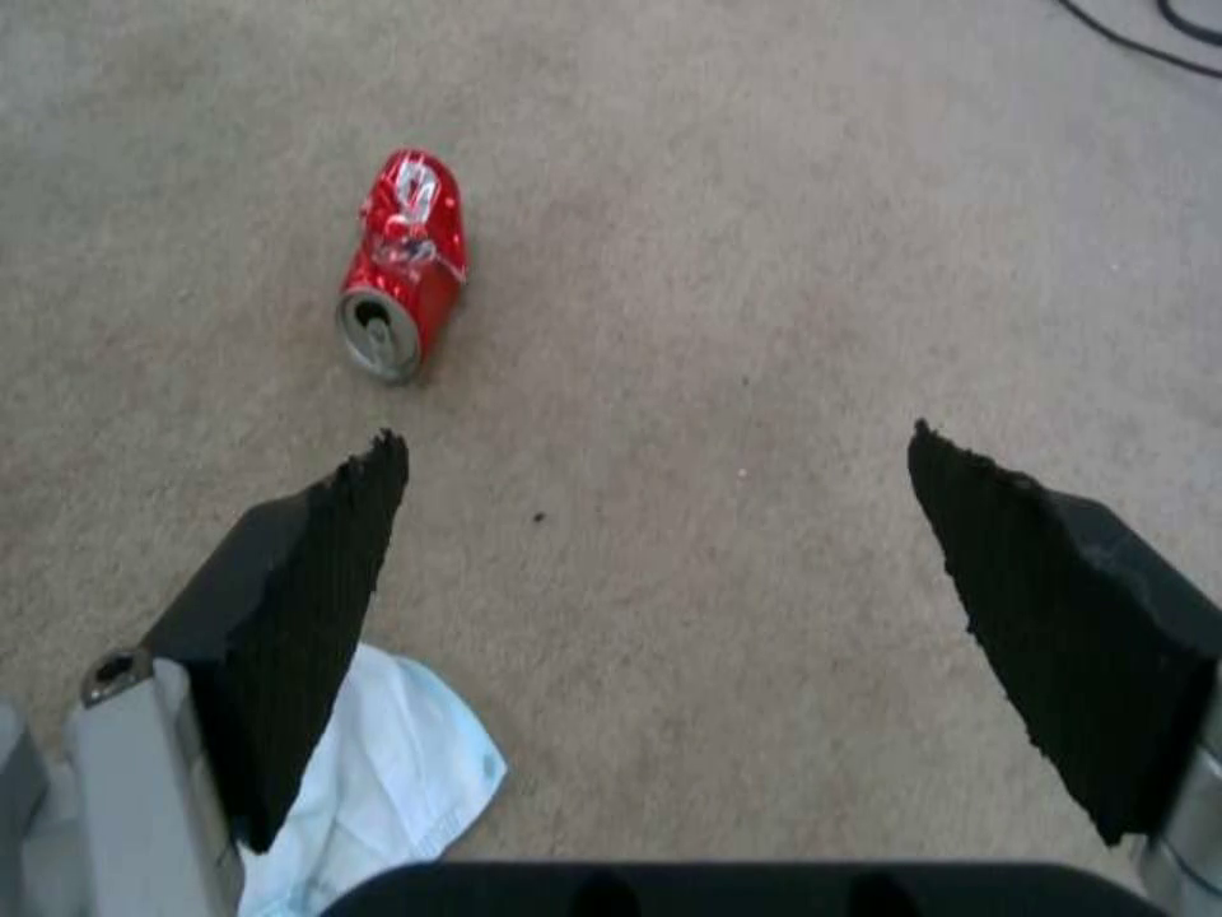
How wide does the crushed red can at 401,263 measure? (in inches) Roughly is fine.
That'd be about 3 inches.

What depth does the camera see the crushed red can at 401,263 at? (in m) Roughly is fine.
The depth is 0.39 meters.

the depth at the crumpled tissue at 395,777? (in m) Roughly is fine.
Roughly 0.27 meters from the viewpoint.

